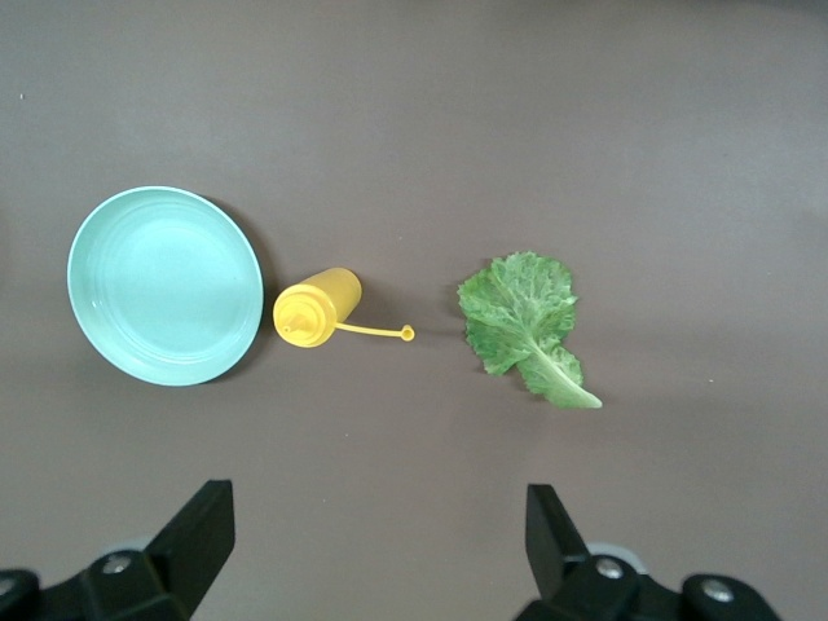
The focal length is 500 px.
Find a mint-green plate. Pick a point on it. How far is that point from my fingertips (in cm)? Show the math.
Where the fingertips would meet: at (384, 494), depth ~ 16.4 cm
Mint-green plate: at (162, 274), depth ~ 51.0 cm
Forward = object depth - fingertip depth = 51.0 - 16.4 = 34.6 cm
Right of the fingertips ~ -25.0 cm
Down from the fingertips ~ -9.8 cm
Straight-line distance = sqrt(forward**2 + right**2 + down**2) = sqrt(34.6**2 + (-25.0)**2 + (-9.8)**2) = 43.8 cm
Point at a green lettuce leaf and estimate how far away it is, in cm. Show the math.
Pixel: (519, 300)
Edges: (507, 256), (539, 394)
Apparent span = sqrt((539 - 507)**2 + (394 - 256)**2) = 142 px
Real span ~ 14.0 cm
Depth = focal length * real span / apparent span = 500 * 14.0 / 142 = 49.3 cm
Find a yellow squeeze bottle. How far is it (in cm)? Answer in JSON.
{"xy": [315, 307], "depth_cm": 36.1}
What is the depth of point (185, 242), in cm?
50.2
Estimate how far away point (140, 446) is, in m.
0.56
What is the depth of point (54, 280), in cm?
52.3
